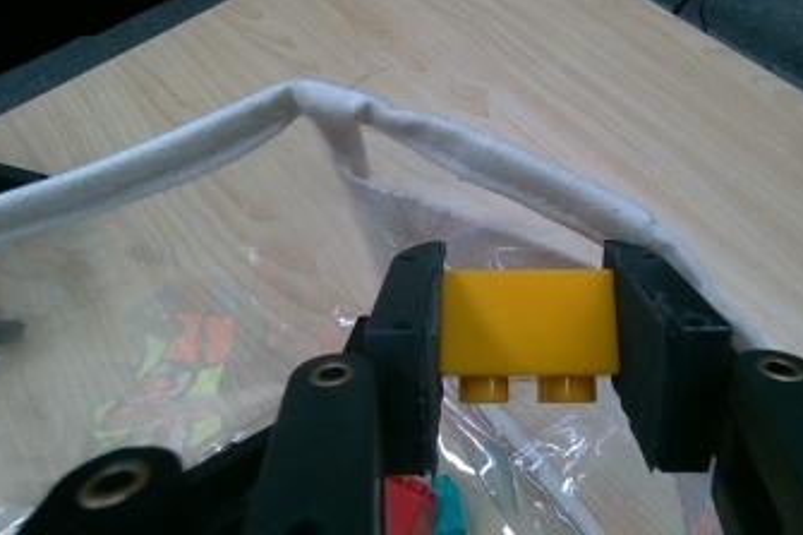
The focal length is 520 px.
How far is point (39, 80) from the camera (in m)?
1.364
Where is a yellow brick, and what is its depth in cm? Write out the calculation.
Pixel: (526, 320)
Edges: (529, 269), (529, 375)
Size in pixels = 375 - 269 = 106 px
True size ≈ 1.9 cm
Depth = focal length · true size / size in pixels = 520 · 1.9 / 106 = 9.3 cm
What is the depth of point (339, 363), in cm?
7.2
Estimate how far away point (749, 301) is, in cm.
29.9
